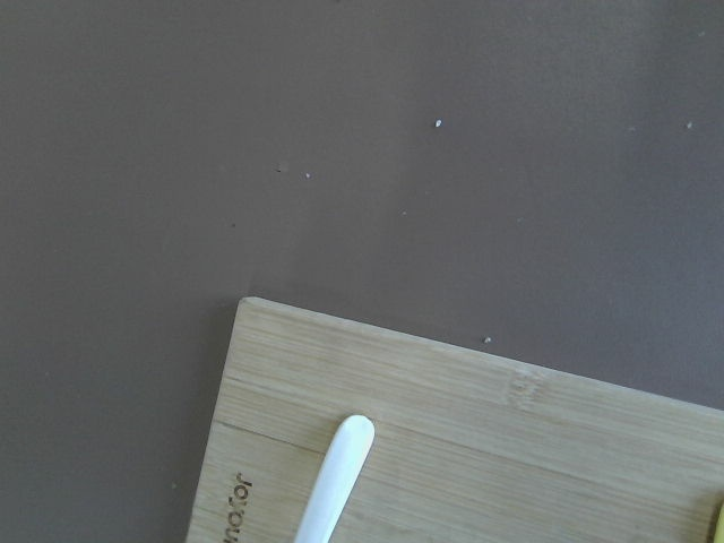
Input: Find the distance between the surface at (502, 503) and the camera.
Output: Looks like 9.2 inches.
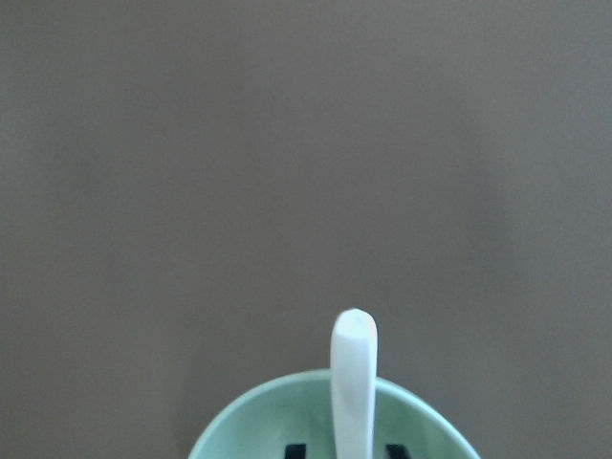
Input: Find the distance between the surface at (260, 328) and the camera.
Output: Looks like 9.3 inches.
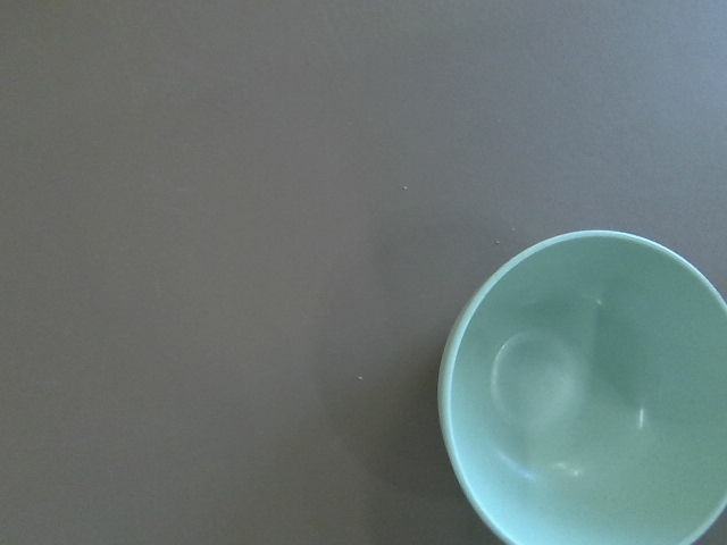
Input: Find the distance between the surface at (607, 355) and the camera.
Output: Looks like 10.5 inches.
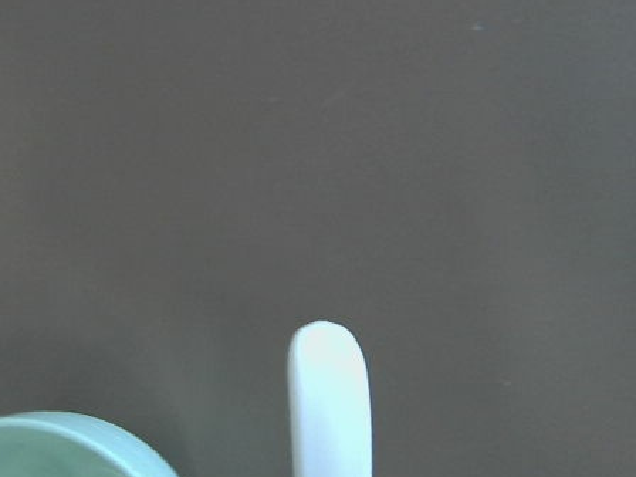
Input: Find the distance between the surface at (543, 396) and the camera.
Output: Looks like 10.0 inches.
